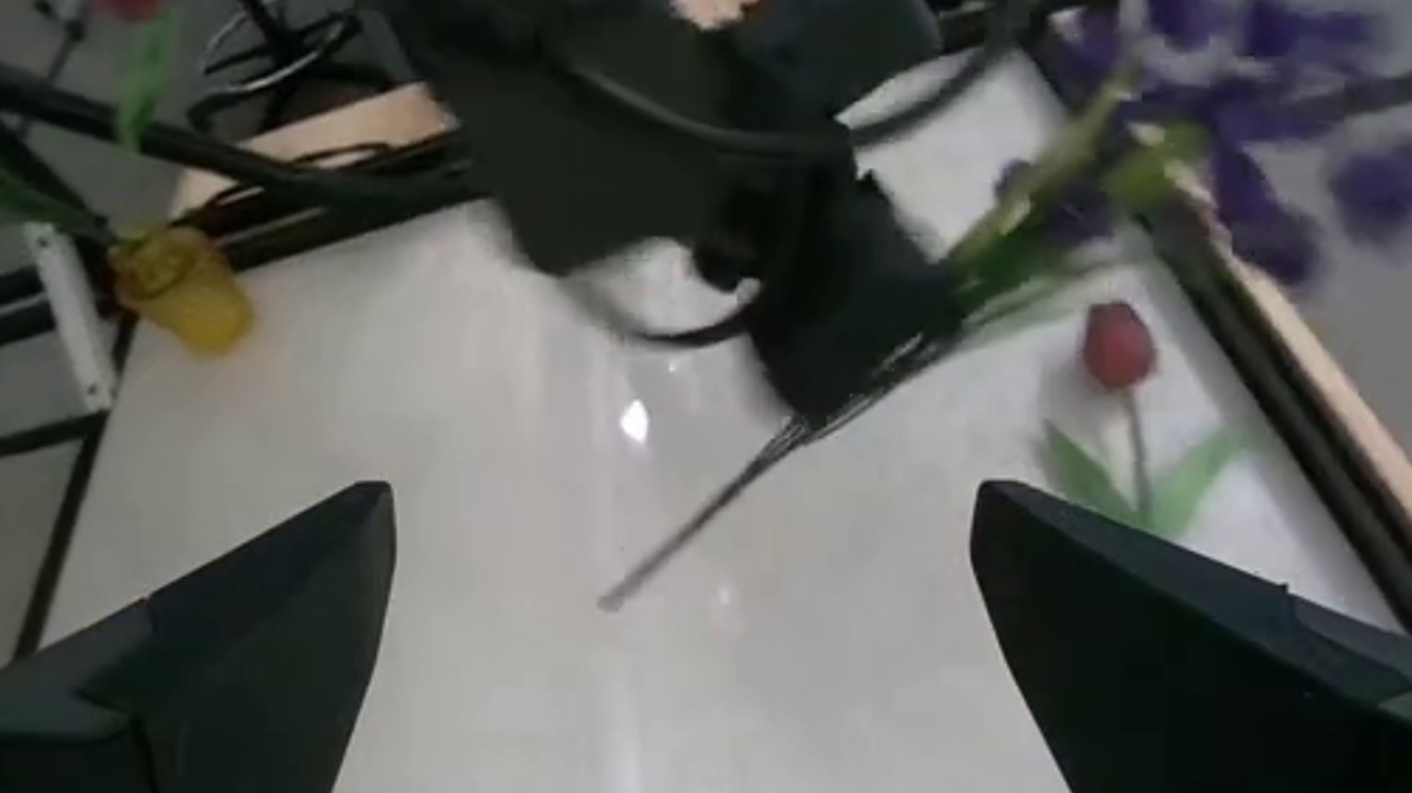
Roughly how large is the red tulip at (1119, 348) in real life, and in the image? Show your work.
True size: about 4.5 cm
Edge pixels: (1119, 302), (1119, 389)
Size in pixels = 389 - 302 = 87 px
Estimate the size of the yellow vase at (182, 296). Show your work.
True size: about 9.9 cm
Edge pixels: (147, 238), (217, 354)
Size in pixels = sqrt((217 - 147)^2 + (354 - 238)^2) = 135 px
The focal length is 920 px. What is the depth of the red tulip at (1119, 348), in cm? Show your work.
Depth = focal length * true size / size in pixels = 920 * 4.5 / 87 = 47.6 cm
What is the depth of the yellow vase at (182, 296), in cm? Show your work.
Depth = focal length * true size / size in pixels = 920 * 9.9 / 135 = 67.5 cm
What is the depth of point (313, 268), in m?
0.74
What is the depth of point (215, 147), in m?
0.68
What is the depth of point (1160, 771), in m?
0.08
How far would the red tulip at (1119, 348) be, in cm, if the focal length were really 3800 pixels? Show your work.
Depth = focal length * true size / size in pixels = 3800 * 4.5 / 87 = 196.6 cm
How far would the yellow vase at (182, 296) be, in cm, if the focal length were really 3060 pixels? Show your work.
Depth = focal length * true size / size in pixels = 3060 * 9.9 / 135 = 224.4 cm
